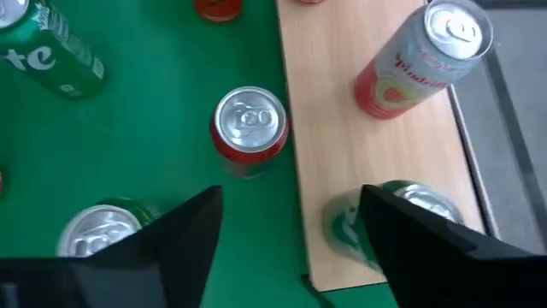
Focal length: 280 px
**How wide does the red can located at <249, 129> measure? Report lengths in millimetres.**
around 64mm

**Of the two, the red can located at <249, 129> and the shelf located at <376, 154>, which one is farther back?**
the shelf

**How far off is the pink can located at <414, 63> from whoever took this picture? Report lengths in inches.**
around 8.4in

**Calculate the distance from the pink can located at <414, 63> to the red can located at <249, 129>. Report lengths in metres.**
around 0.138m

